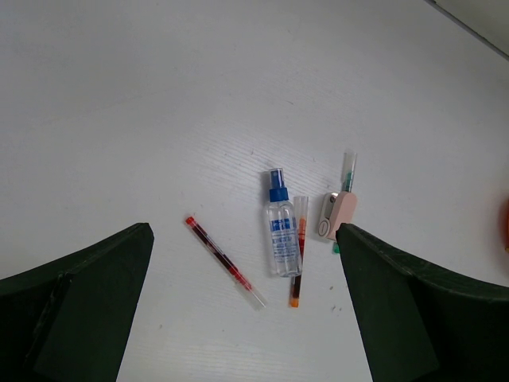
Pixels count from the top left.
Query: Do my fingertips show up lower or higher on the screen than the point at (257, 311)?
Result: higher
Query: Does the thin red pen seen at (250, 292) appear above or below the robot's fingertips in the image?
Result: below
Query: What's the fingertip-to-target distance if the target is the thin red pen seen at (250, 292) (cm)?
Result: 24.8
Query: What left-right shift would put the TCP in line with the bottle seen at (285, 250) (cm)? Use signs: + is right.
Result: 4.0
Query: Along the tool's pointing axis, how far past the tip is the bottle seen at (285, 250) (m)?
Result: 0.100
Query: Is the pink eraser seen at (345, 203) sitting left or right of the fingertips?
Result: right
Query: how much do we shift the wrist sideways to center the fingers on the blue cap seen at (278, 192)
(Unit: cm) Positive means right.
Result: 3.3
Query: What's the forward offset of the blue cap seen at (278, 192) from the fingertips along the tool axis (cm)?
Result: 15.6
